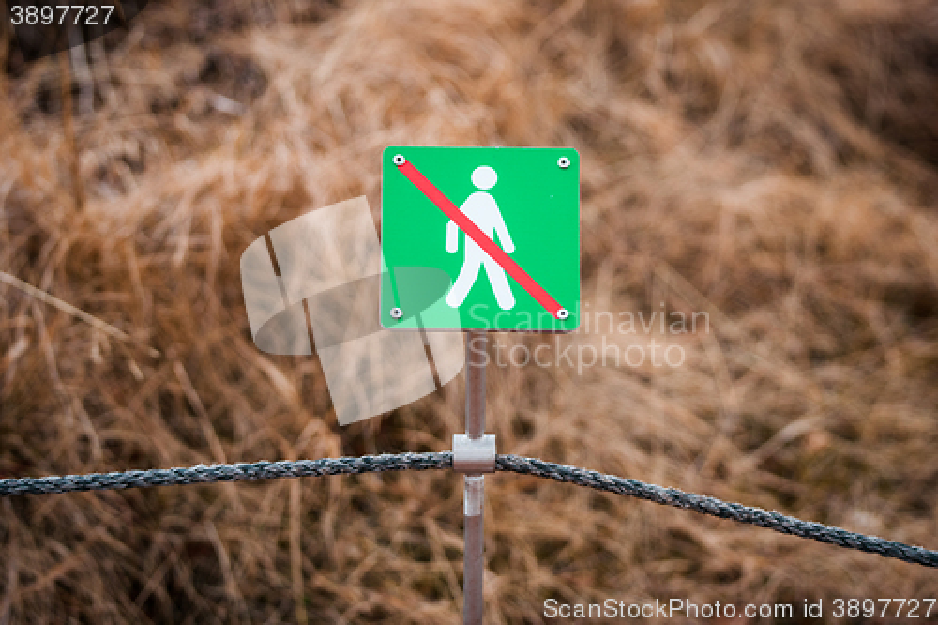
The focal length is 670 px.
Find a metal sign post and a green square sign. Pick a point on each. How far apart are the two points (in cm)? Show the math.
Metal sign post: at (475, 479), depth ≈ 52.1 cm
Green square sign: at (481, 239), depth ≈ 50.5 cm
Gap in the image plane ≈ 18.4 cm
Depth gap = 52.1 - 50.5 = 1.6 cm
Straight-line distance = √(gap in the image plane² + depth gap²) = √(18.4² + 1.6²) = 18.5 cm
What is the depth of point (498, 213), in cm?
51.2
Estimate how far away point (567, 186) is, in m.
0.514
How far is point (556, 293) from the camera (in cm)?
50.6
